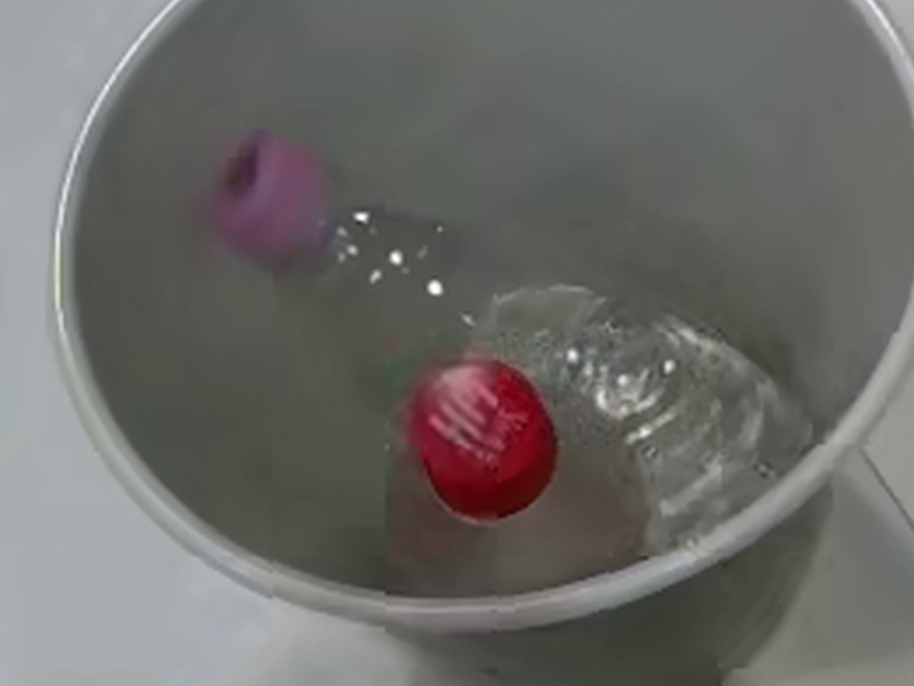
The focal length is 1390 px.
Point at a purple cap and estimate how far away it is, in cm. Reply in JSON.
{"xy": [264, 197], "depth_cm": 39.6}
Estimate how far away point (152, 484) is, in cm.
28.9
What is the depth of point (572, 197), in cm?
46.2
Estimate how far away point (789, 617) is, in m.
0.497
